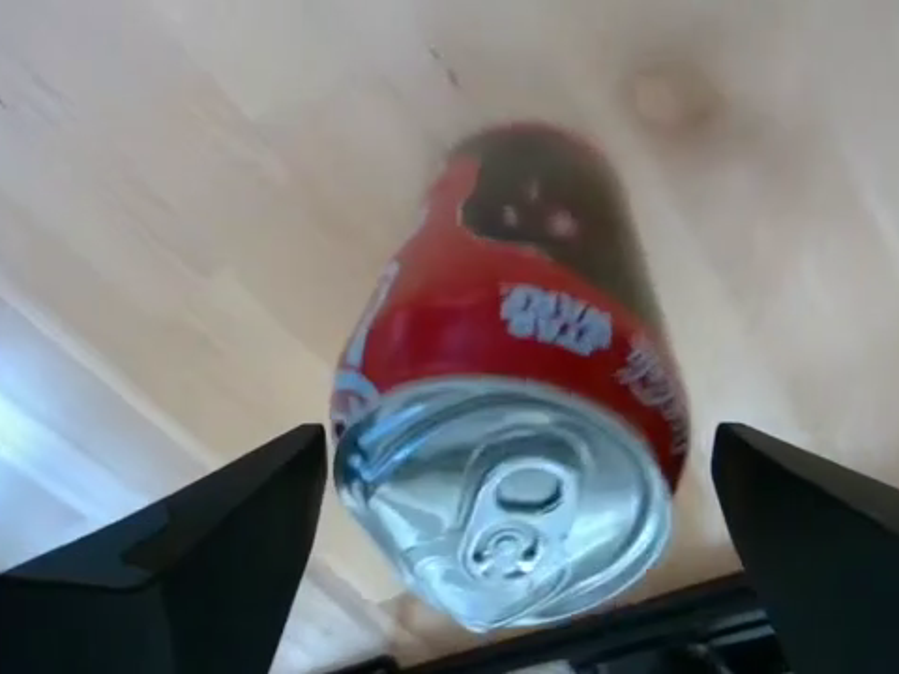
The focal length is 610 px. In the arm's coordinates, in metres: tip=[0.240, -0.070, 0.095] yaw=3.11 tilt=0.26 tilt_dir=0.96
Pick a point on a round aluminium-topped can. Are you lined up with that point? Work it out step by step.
Round aluminium-topped can: at (512, 414)
Where the gripper would land: (512, 448)
Offset right in the picture ≈ 0.000 m
Offset up in the picture ≈ 0.014 m
Picture right, in the arm's axes = (cos(yaw), sin(yaw)) = (cos(3.11), sin(3.11)) = (-1.000, 0.032)
Picture up, in the arm's axes = (-sin(yaw), cos(yaw)) = (-0.032, -1.000)
Move = offset right × picture right + offset up × picture up = 0.000 × (-1.000, 0.032) + 0.014 × (-0.032, -1.000) = (0.000, -0.014) m
New position = tip + move = (0.240, -0.070) + (0.000, -0.014) = (0.240, -0.084) m
Distance to move = √(0.000² + (-0.014)²) = 0.014 m
Lined up (within 0.02 m)? 0.014 < 0.02, so yes
